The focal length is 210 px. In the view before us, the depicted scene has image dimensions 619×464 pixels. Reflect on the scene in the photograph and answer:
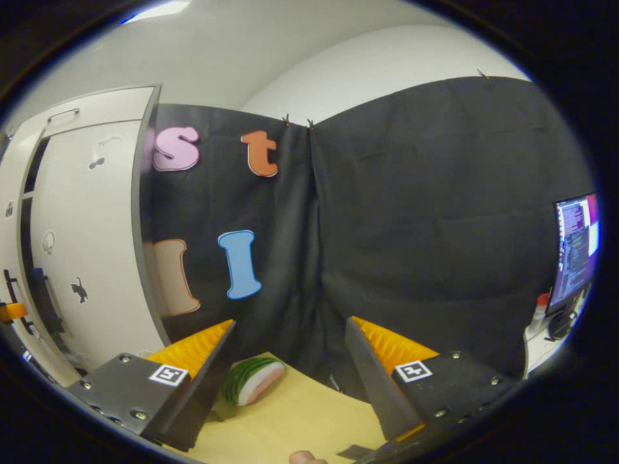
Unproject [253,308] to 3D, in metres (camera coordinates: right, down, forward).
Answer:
(-0.239, 0.379, 0.821)

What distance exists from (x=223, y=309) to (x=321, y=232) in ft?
2.007

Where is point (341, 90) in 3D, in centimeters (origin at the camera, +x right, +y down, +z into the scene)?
(28.2, -122.3, 123.5)

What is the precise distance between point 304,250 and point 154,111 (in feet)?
2.869

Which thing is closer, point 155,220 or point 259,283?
point 155,220

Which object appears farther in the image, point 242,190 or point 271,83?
point 271,83

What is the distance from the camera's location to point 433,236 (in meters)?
0.670

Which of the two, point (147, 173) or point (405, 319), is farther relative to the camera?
point (405, 319)

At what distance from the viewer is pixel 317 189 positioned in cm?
105.4

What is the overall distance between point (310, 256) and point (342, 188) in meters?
0.395

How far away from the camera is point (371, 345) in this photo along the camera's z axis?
104mm

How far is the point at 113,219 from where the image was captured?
0.239m

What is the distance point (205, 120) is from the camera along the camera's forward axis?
70.6 cm

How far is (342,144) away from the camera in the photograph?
95.0 centimetres

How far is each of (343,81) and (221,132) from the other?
117.3cm

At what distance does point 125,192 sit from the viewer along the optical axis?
257 millimetres

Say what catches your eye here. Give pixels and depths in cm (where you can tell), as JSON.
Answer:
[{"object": "lit monitor", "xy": [577, 247]}, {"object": "watermelon-slice toy", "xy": [252, 380], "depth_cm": 49.3}, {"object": "wooden tabletop", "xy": [295, 418]}]

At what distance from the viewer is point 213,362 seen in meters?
0.083
